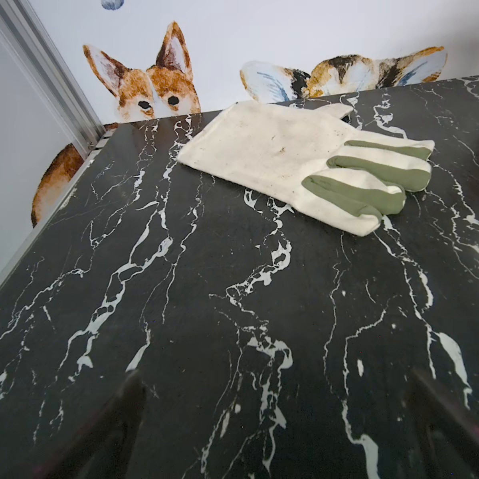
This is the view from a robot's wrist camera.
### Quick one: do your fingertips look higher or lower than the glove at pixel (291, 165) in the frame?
Lower.

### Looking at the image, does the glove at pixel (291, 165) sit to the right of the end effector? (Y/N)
Y.

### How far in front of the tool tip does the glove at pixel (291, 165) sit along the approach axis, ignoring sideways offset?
0.21 m.

